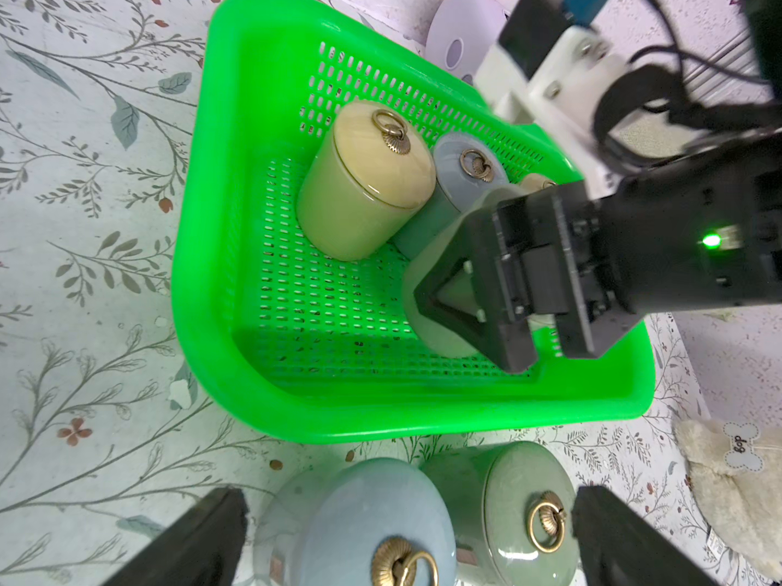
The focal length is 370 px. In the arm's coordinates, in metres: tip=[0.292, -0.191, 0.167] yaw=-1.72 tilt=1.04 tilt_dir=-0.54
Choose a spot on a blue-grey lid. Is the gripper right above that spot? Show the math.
Blue-grey lid: at (380, 502)
Spot straight below the gripper: (312, 499)
Gap right in the picture ≈ 0.028 m
Gap up in the picture ≈ -0.002 m
Picture right, in the arm's axes = (cos(yaw), sin(yaw)) = (cos(-1.72), sin(-1.72)) = (-0.149, -0.989)
Picture up, in the arm's axes = (-sin(yaw), cos(yaw)) = (0.989, -0.149)
Move = gap right * picture right + gap up * picture up = 0.028 * (-0.149, -0.989) + (-0.002) * (0.989, -0.149) = (-0.006, -0.027) m
Target = tip + move = (0.292, -0.191) + (-0.006, -0.027) = (0.286, -0.218) m
Distance to move = sqrt((-0.006)^2 + (-0.027)^2) = 0.028 m
Lined up (within 0.02 m)? 0.028 >= 0.02, so no
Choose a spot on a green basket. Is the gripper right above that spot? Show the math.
Green basket: at (304, 350)
Spot straight below the gripper: (312, 499)
Gap right in the picture ≈ 0.007 m (measured in the arm's xy plane; from this camera angle, the point appears left of the landing spot)
Gap up in the picture ≈ 0.085 m
Picture right, in the arm's axes = (cos(yaw), sin(yaw)) = (cos(-1.72), sin(-1.72)) = (-0.149, -0.989)
Picture up, in the arm's axes = (-sin(yaw), cos(yaw)) = (0.989, -0.149)
Move = gap right * picture right + gap up * picture up = 0.007 * (-0.149, -0.989) + 0.085 * (0.989, -0.149) = (0.083, -0.020) m
Target = tip + move = (0.292, -0.191) + (0.083, -0.020) = (0.375, -0.211) m
Distance to move = sqrt(0.083^2 + (-0.020)^2) = 0.085 m
Lined up (within 0.02 m)? 0.085 >= 0.02, so no
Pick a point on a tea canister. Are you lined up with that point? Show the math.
Tea canister: at (369, 180)
Spot straight below the gripper: (312, 499)
Gap right in the picture ≈ 0.011 m
Gap up in the picture ≈ 0.164 m
Picture right, in the arm's axes = (cos(yaw), sin(yaw)) = (cos(-1.72), sin(-1.72)) = (-0.149, -0.989)
Picture up, in the arm's axes = (-sin(yaw), cos(yaw)) = (0.989, -0.149)
Move = gap right * picture right + gap up * picture up = 0.011 * (-0.149, -0.989) + 0.164 * (0.989, -0.149) = (0.161, -0.035) m
Target = tip + move = (0.292, -0.191) + (0.161, -0.035) = (0.453, -0.226) m
Distance to move = sqrt(0.161^2 + (-0.035)^2) = 0.165 m
Lined up (within 0.02 m)? 0.165 >= 0.02, so no
